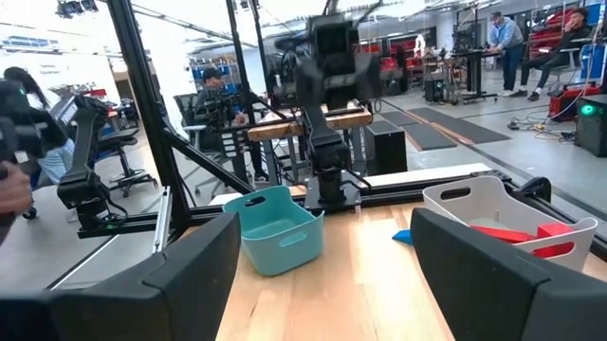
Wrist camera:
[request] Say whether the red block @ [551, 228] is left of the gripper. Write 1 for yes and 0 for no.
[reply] 0
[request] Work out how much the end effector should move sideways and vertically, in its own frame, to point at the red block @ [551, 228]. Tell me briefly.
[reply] You'd move 30.9 centimetres right and 15.5 centimetres down.
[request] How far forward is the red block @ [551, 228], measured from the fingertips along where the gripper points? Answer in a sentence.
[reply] Along where the gripper points, the separation between its tips and the red block @ [551, 228] is 24.3 centimetres.
